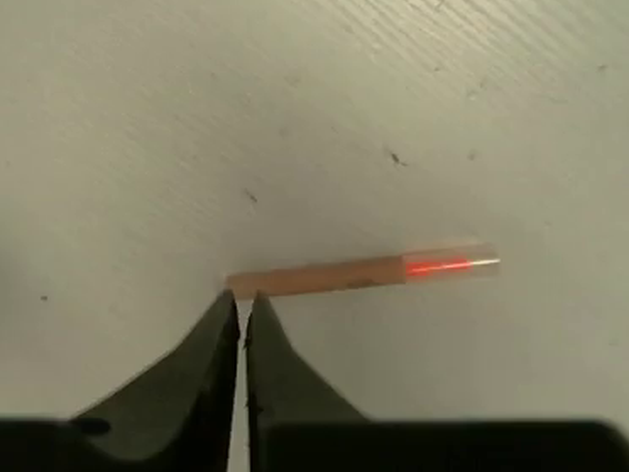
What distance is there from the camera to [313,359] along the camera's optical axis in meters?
0.30

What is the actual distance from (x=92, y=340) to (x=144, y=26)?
0.14 metres

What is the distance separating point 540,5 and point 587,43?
2.3cm

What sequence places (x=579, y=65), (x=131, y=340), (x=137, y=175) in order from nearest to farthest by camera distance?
(x=579, y=65) → (x=137, y=175) → (x=131, y=340)

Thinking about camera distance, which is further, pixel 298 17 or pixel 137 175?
pixel 137 175

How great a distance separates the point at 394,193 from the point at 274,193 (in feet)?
0.17

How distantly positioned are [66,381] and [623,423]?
10.09 inches

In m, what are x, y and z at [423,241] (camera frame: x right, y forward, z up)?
(0.045, 0.283, -0.002)

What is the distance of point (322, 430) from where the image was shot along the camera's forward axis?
3.4 centimetres

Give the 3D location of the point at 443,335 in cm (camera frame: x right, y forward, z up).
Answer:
(5.6, 29.4, -4.4)

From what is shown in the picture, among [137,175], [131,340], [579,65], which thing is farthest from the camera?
[131,340]

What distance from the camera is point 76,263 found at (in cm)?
29.6

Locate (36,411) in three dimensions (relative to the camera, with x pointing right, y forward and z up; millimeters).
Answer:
(-138, 319, -87)

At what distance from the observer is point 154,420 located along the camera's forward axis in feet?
0.26

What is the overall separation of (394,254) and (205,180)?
0.09 m

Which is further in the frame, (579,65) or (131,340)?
(131,340)

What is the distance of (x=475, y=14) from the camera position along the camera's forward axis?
257 millimetres

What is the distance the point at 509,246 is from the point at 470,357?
53 millimetres

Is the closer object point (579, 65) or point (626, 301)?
point (579, 65)

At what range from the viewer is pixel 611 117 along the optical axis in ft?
0.87

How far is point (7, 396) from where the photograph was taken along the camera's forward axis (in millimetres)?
318

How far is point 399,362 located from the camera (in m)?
0.30

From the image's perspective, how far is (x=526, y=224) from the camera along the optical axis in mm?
278
